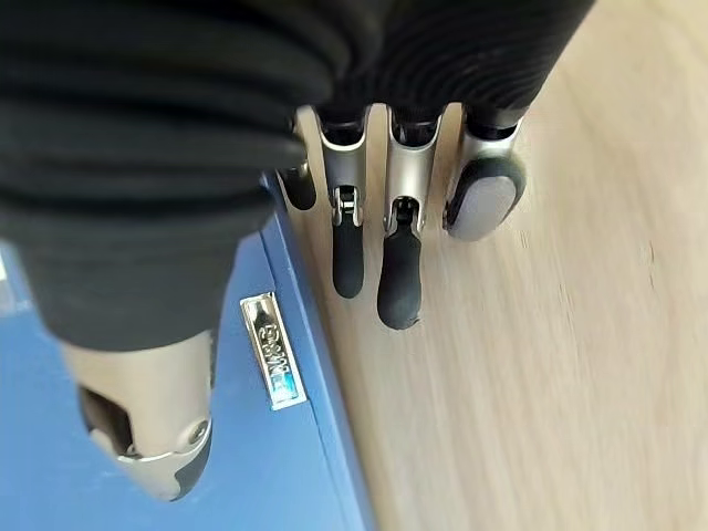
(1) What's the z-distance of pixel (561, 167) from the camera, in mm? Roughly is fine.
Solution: Approx. 136 millimetres
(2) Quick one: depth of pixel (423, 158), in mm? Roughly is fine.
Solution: Approx. 117 millimetres
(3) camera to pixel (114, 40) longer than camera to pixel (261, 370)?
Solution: No
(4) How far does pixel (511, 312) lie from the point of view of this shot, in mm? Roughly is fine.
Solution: Approx. 146 millimetres
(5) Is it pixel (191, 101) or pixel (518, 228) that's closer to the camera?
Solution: Pixel (191, 101)
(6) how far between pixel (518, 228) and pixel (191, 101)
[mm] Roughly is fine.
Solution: Approx. 134 millimetres
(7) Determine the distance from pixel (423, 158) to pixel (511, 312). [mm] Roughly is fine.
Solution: Approx. 76 millimetres
